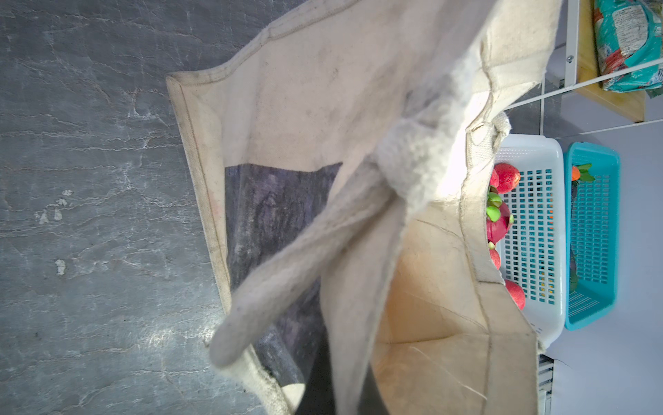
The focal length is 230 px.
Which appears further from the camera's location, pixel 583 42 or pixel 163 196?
pixel 583 42

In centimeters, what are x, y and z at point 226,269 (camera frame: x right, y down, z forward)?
(-13.7, 7.5, 29.1)

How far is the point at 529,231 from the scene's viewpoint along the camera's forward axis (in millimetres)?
479

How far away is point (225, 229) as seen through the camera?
0.915 ft

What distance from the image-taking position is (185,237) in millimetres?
273

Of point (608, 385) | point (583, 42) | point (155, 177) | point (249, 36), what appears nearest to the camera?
point (155, 177)

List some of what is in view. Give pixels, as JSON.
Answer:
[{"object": "bag", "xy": [323, 90]}]

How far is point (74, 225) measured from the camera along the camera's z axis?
23.3 centimetres

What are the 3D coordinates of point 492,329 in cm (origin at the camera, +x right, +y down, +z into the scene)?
(14.3, 10.6, 21.3)

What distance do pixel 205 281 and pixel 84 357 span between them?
0.407 ft

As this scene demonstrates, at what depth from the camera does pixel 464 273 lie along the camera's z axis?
0.789 feet

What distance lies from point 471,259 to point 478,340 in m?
0.07

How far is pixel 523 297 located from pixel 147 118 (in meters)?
0.67

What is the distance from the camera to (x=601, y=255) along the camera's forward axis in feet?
1.90

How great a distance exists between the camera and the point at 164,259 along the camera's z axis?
0.27 m

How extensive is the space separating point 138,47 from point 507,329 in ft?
1.48

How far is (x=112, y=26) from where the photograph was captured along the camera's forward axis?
9.53 inches
